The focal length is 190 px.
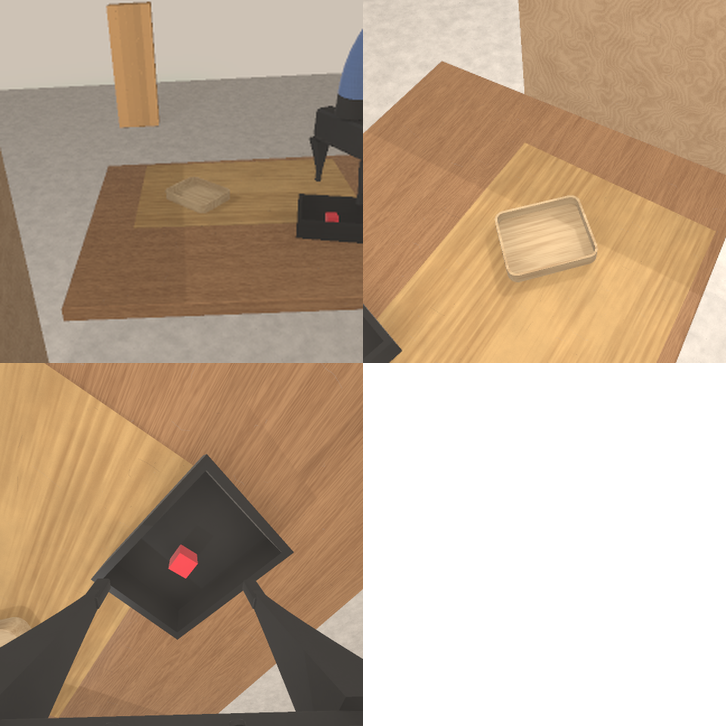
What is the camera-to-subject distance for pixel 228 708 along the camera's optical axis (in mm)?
1846

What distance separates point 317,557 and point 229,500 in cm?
12.3

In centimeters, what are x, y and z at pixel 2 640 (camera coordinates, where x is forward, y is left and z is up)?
(27.2, 24.4, -13.1)

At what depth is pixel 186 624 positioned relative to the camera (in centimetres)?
20.7

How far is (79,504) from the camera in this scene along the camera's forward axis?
197mm

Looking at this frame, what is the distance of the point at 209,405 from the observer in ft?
0.530

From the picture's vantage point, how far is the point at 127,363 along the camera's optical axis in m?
0.153

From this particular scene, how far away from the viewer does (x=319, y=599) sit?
0.236 m

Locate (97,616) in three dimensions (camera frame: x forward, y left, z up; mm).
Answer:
(255, 108, -94)

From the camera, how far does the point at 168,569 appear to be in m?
0.220

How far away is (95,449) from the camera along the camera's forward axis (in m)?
0.176

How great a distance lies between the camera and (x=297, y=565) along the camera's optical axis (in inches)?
8.60

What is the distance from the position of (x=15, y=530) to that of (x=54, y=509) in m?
0.052

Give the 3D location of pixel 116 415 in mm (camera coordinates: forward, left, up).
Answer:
(165, 54, 109)

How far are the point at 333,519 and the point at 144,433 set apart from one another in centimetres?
20.4

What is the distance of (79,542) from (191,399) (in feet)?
0.576

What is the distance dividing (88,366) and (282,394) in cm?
15.7
